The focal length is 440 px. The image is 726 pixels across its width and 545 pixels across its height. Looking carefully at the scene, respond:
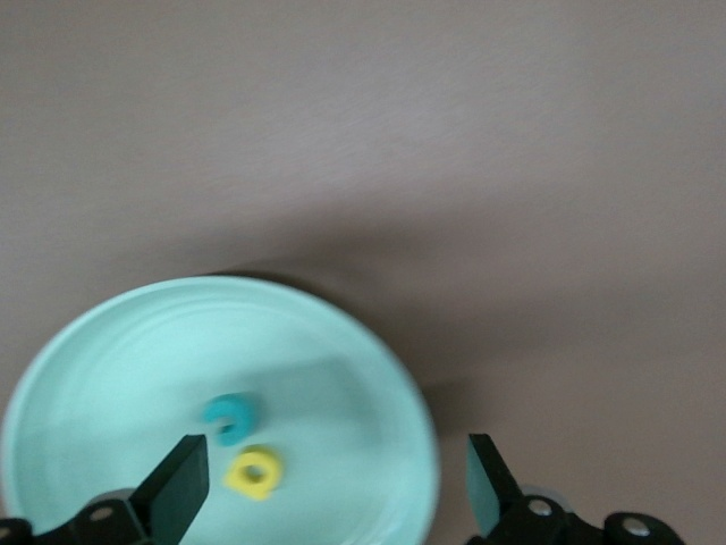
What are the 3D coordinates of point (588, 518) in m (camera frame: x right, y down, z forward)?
(0.123, 0.134, 0.242)

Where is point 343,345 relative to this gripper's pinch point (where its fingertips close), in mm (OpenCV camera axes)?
(-1, -31, 40)

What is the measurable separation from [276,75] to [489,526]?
189 millimetres

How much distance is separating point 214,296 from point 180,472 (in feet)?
0.28

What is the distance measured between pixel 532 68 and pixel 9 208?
0.25 meters

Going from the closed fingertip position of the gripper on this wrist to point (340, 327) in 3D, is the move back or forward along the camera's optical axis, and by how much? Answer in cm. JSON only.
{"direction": "forward", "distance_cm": 3.1}

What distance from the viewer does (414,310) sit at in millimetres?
216

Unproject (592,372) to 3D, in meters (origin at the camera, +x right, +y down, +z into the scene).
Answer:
(0.117, 0.049, 0.226)

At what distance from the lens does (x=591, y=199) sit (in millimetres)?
209

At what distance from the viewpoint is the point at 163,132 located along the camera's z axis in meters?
0.20

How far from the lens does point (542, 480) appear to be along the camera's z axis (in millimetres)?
237

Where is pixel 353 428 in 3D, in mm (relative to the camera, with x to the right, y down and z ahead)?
(-7, 75, 219)

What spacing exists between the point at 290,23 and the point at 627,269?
0.20m

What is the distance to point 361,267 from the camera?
211 mm

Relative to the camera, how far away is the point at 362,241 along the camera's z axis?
20.9 centimetres

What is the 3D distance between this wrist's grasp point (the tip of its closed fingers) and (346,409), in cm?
5.3

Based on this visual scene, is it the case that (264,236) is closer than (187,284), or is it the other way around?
(187,284)

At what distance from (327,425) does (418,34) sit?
0.19m

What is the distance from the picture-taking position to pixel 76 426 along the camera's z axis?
209 mm

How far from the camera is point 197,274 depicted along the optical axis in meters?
0.21

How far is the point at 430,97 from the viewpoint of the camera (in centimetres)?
19.8

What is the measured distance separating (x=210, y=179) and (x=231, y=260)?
3.8cm

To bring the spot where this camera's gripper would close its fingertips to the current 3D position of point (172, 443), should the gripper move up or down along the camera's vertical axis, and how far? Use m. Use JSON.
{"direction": "down", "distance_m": 0.021}

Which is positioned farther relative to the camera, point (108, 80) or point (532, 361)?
point (532, 361)

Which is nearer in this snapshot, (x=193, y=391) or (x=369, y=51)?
(x=369, y=51)
